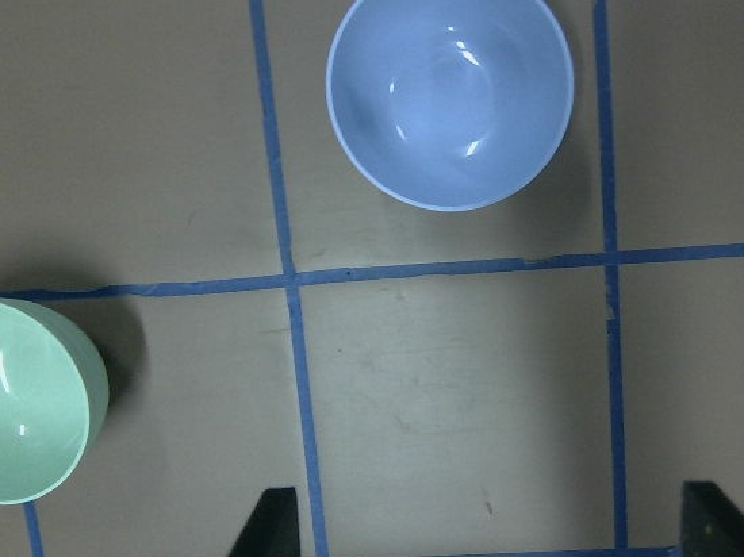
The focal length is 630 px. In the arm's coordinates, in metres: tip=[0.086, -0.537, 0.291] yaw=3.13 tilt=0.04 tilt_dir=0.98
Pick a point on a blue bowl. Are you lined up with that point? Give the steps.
Blue bowl: pixel (449, 85)
Going straight down, the gripper lands at: (466, 288)
Gap right in the picture ≈ -0.010 m
Gap up in the picture ≈ 0.146 m
Picture right, in the arm's axes = (cos(yaw), sin(yaw)) = (cos(3.13), sin(3.13)) = (-1.000, 0.012)
Picture up, in the arm's axes = (-sin(yaw), cos(yaw)) = (-0.012, -1.000)
Move = gap right × picture right + gap up × picture up = -0.010 × (-1.000, 0.012) + 0.146 × (-0.012, -1.000) = (0.008, -0.146) m
Goal = tip + move = (0.086, -0.537) + (0.008, -0.146) = (0.094, -0.683) m
Length of the move = √(0.008² + (-0.146)²) = 0.146 m
Lined up (within 0.02 m)? 0.146 ≥ 0.02, so no
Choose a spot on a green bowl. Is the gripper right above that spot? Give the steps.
Green bowl: pixel (52, 369)
Going straight down, the gripper lands at: (466, 288)
Gap right in the picture ≈ -0.320 m
Gap up in the picture ≈ -0.058 m
Picture right, in the arm's axes = (cos(yaw), sin(yaw)) = (cos(3.13), sin(3.13)) = (-1.000, 0.012)
Picture up, in the arm's axes = (-sin(yaw), cos(yaw)) = (-0.012, -1.000)
Move = gap right × picture right + gap up × picture up = -0.320 × (-1.000, 0.012) + (-0.058) × (-0.012, -1.000) = (0.321, 0.054) m
Goal = tip + move = (0.086, -0.537) + (0.321, 0.054) = (0.407, -0.483) m
Length of the move = √(0.321² + 0.054²) = 0.326 m
Lined up (within 0.02 m)? 0.326 ≥ 0.02, so no
